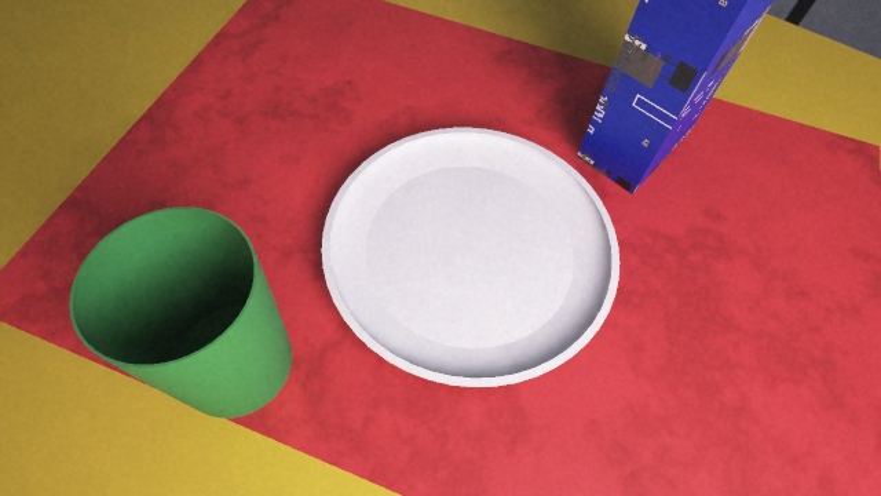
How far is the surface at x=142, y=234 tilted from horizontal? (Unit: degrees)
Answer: 88 deg
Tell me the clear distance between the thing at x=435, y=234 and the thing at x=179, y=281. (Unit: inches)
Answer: 1.1 in
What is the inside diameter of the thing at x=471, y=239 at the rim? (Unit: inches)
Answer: 6.3 in
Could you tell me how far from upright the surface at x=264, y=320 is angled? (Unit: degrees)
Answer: 2 deg
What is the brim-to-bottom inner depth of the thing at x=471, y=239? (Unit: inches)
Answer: 0.4 in
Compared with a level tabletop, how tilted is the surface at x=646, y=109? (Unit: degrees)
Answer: 90 deg
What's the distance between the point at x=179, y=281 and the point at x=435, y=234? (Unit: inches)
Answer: 5.4 in
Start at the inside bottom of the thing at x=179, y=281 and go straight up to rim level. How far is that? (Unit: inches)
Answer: 3.4 in
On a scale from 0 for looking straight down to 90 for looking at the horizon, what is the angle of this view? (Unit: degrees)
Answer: 30 deg
